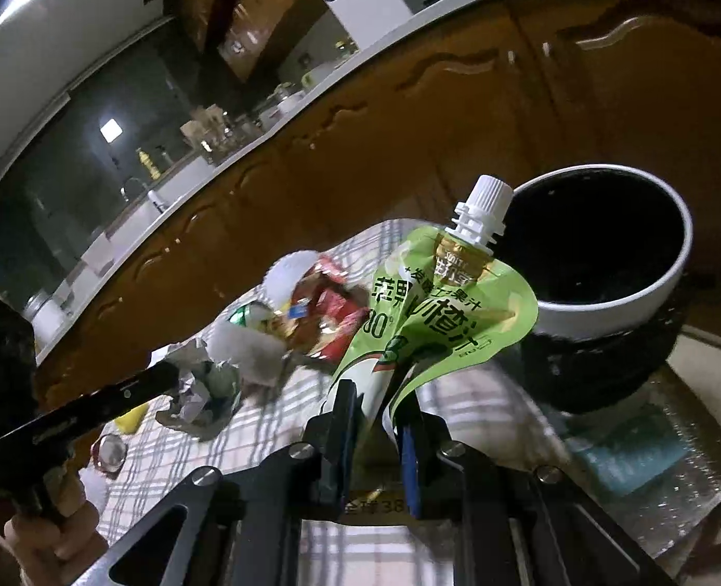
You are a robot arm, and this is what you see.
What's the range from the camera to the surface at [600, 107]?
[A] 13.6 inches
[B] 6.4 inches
A
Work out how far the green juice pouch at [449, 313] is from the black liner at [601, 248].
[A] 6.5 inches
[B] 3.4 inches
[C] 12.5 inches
C
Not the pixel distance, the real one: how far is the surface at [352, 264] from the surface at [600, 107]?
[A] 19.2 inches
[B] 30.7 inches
A
